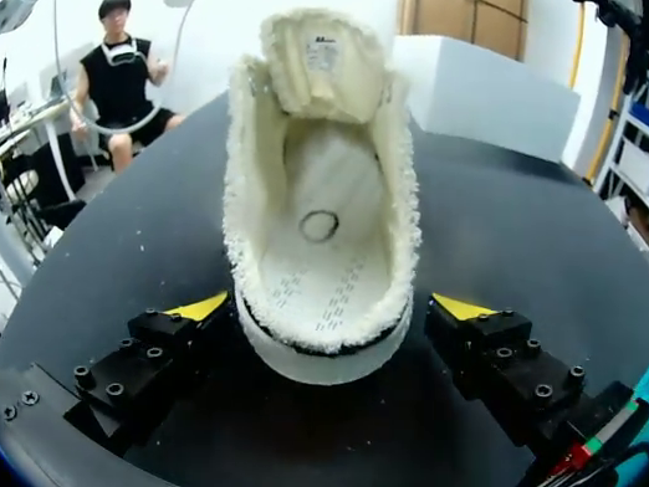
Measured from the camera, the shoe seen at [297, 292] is 0.114 m away.
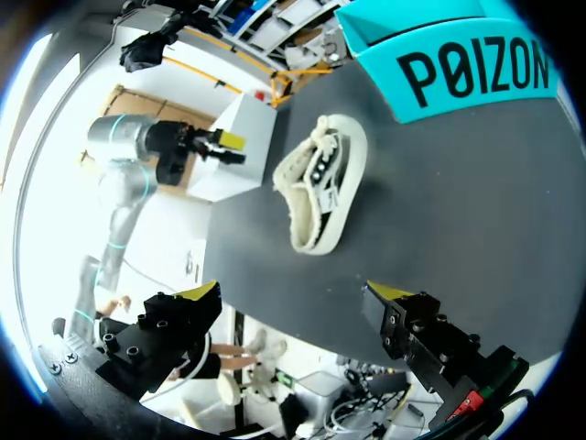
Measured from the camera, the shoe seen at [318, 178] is 0.267 m away.
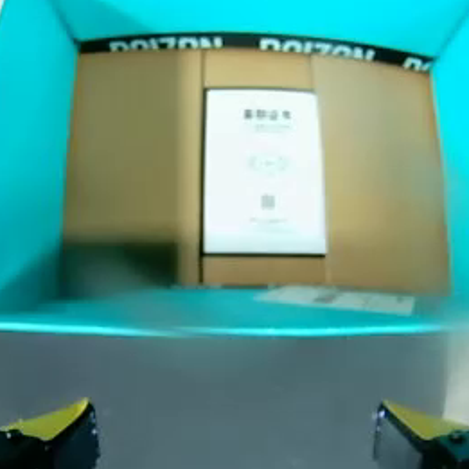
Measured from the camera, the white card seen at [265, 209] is 0.346 m away.
